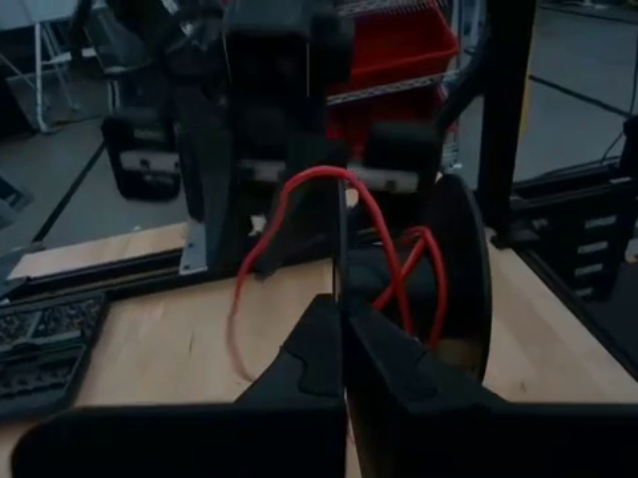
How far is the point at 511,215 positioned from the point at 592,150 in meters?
2.259

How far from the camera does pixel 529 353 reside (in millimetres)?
432

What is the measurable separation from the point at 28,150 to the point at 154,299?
4162mm

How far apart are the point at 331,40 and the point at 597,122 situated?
3085mm

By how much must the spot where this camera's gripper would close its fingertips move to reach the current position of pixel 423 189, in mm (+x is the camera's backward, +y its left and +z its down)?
(-138, -52, -48)

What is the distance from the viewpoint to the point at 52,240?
2.382 m

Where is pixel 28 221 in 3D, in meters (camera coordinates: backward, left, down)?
(-2.629, 1.825, -0.113)

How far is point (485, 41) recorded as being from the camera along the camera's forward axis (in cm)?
48.3

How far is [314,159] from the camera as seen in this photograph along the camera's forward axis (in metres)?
0.221

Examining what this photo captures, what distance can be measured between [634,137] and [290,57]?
618 mm

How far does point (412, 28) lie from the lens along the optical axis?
1.933 metres

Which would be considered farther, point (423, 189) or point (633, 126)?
point (633, 126)

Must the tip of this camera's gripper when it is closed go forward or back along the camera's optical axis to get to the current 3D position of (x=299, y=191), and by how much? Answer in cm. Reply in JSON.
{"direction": "forward", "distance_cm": 9.8}

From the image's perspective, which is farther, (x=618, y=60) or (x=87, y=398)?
(x=618, y=60)

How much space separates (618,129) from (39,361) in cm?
308.0

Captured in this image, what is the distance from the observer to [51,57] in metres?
3.980

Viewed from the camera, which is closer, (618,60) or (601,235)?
(601,235)

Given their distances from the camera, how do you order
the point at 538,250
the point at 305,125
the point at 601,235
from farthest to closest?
the point at 601,235, the point at 538,250, the point at 305,125

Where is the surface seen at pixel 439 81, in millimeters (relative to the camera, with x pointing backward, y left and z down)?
(-1917, -531, -697)

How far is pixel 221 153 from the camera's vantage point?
0.221 meters

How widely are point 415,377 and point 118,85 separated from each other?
316.3 cm

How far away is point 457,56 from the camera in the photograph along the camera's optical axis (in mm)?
1854

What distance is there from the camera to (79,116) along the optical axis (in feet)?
13.653

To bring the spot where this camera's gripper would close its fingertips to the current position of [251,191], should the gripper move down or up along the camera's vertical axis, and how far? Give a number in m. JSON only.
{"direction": "up", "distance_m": 0.048}

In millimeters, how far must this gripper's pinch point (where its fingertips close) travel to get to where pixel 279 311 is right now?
430

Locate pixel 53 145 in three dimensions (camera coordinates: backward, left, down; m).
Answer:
(-3.850, 2.431, -0.859)

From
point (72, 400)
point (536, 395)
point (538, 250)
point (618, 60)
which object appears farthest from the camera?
point (618, 60)
